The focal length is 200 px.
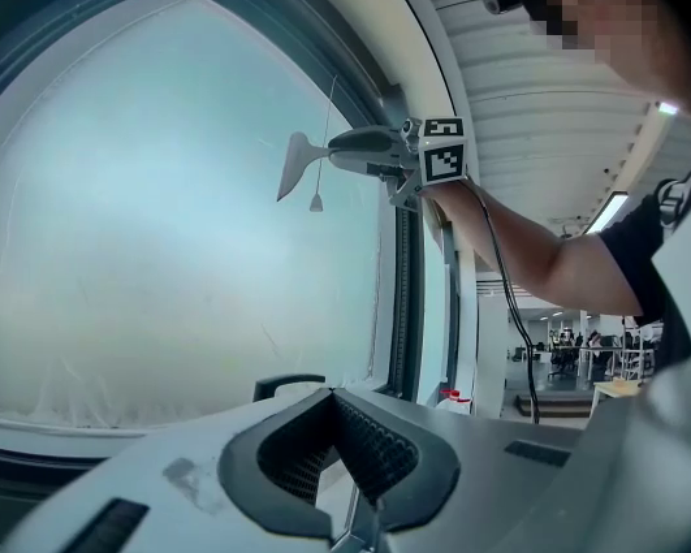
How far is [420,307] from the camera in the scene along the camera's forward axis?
59.0 centimetres

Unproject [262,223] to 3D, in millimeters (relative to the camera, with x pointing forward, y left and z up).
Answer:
(281, 126, 83)

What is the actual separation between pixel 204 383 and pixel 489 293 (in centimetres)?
347.6

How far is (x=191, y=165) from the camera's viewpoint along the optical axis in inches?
7.58

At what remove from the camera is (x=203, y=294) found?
200 mm

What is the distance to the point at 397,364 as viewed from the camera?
526 mm

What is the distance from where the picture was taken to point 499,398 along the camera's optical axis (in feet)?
7.036

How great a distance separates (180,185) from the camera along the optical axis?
0.182 metres

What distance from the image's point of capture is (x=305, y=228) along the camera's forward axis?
1.178ft

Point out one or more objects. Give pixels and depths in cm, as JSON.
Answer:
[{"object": "squeegee", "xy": [296, 165], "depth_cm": 27.7}]

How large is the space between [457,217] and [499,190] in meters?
2.356

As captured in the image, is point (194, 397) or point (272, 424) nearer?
point (272, 424)

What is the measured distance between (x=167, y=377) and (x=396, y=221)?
2.217ft

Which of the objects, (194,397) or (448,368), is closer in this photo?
(194,397)

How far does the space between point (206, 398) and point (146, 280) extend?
0.516 ft

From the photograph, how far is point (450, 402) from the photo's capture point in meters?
1.089

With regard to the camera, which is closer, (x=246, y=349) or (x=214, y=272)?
(x=214, y=272)

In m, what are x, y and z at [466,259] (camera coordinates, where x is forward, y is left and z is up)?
(3.031, -1.998, 0.302)
